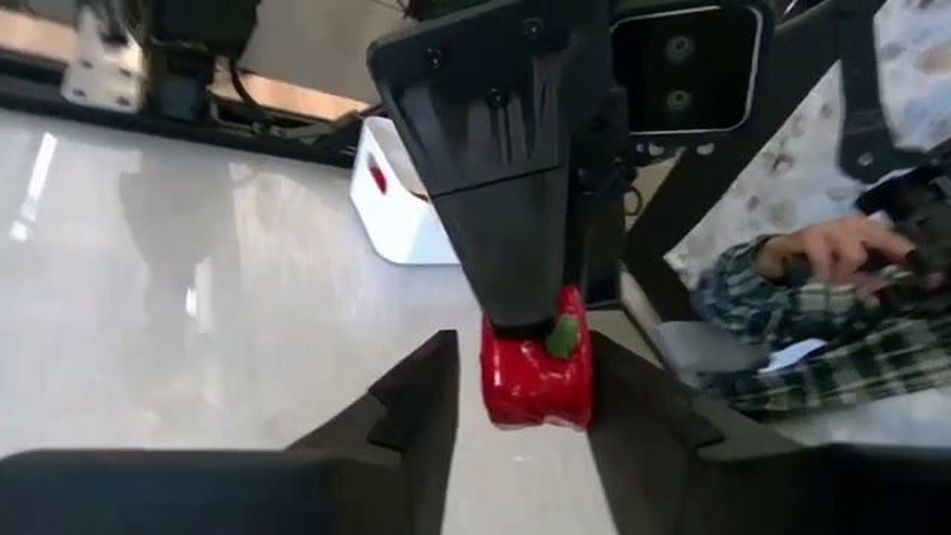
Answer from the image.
Operator: Measure how far the strawberry located at [535, 378] is from the gripper's fingertips. Reply in plain English.
Robot: 0.7 in away.
